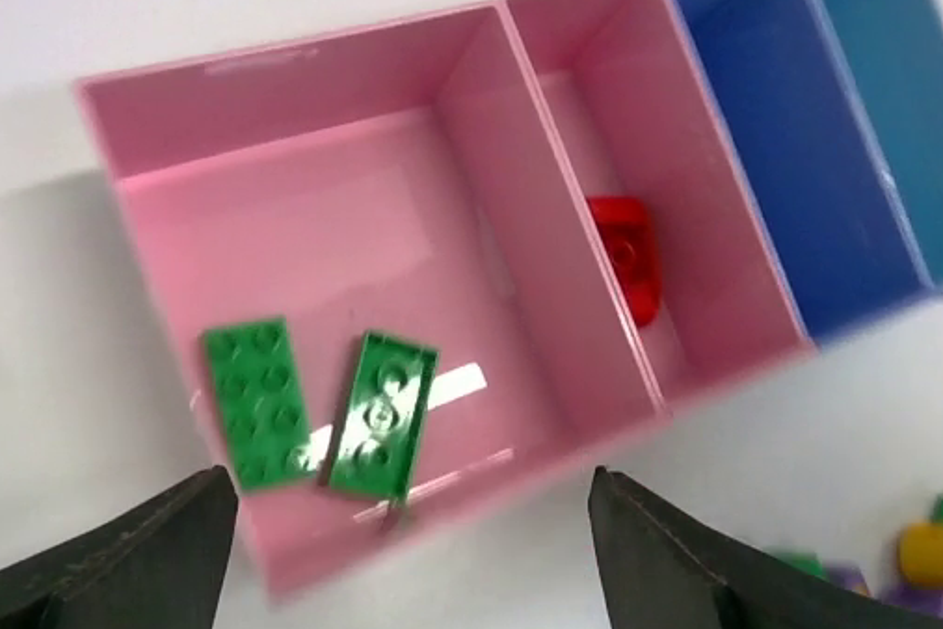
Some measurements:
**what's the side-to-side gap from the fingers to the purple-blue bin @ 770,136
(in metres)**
0.168 m right or so.

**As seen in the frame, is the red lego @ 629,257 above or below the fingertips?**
In the frame, the red lego @ 629,257 is above the fingertips.

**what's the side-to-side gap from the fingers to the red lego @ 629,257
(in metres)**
0.091 m right or so.

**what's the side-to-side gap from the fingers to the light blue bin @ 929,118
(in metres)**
0.248 m right or so.

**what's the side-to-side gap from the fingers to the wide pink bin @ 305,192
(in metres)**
0.048 m left or so.

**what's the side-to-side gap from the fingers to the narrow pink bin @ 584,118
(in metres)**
0.077 m right or so.

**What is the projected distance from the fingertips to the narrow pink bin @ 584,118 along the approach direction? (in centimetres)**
The narrow pink bin @ 584,118 is 24.3 cm ahead.

